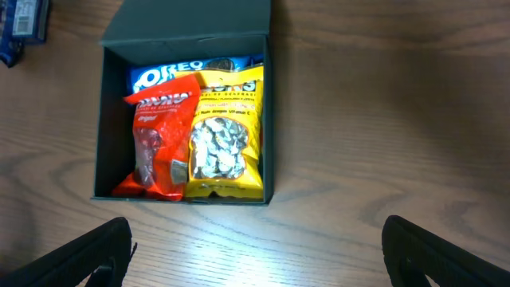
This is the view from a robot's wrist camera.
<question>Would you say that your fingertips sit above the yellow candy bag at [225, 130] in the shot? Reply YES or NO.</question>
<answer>NO</answer>
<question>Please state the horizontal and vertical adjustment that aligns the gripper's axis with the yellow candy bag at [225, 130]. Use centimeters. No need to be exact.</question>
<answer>Left 3 cm, down 4 cm</answer>
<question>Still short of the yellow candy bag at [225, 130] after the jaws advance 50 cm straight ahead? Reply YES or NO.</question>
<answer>NO</answer>
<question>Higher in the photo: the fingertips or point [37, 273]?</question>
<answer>The fingertips</answer>
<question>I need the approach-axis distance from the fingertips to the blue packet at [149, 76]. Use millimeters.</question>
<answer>263 mm</answer>
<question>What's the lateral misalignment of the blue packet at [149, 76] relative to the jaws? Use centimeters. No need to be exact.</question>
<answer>Left 13 cm</answer>
